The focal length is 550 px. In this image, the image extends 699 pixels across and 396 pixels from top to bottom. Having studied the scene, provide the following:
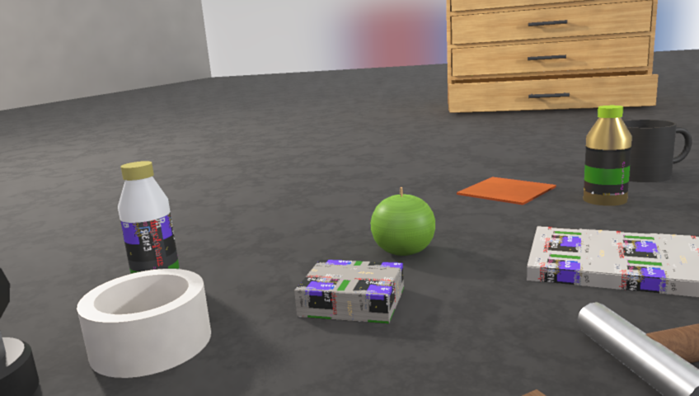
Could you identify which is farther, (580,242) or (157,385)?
(580,242)

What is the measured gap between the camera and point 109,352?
1.387ft

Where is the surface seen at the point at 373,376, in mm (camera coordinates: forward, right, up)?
(406, 18, -132)

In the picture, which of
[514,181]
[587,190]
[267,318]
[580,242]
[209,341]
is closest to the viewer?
[209,341]

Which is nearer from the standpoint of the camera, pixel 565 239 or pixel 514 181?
pixel 565 239

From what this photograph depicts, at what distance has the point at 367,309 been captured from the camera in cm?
48.0

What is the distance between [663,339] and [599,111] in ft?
1.417

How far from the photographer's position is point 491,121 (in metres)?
1.518

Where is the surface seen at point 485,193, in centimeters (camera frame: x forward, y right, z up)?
(83.3, 20.6, 0.7)

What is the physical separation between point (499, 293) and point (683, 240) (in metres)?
0.219

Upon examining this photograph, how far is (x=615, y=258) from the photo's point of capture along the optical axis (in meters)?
0.542

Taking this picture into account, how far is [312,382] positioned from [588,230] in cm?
38.2

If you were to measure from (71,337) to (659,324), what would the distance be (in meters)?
0.507

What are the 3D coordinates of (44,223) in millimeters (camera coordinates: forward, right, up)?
(857, -477, -39)

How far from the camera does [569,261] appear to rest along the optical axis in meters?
0.542

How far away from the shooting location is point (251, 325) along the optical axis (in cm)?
49.4

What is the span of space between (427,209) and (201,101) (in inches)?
95.22

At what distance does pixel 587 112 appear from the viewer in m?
1.556

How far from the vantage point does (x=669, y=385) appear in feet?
1.134

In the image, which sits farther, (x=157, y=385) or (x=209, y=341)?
(x=209, y=341)

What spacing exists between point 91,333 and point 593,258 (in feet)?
1.511

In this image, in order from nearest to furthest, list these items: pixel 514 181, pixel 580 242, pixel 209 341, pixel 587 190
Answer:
pixel 209 341 < pixel 580 242 < pixel 587 190 < pixel 514 181

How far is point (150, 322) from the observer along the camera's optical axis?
0.419 meters
